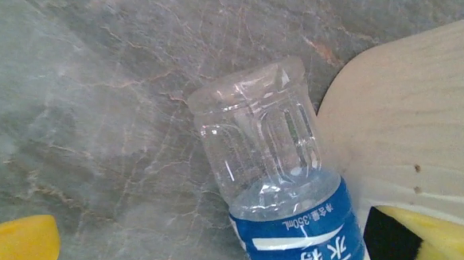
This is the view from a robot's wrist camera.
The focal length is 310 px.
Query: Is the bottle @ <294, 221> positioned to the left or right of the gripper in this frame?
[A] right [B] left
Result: [A] right
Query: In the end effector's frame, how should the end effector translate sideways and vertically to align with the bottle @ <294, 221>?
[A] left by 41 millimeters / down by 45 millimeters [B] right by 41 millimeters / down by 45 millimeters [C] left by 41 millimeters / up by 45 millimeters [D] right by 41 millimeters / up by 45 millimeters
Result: [B] right by 41 millimeters / down by 45 millimeters
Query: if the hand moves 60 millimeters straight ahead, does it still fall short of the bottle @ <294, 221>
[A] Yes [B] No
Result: [B] No
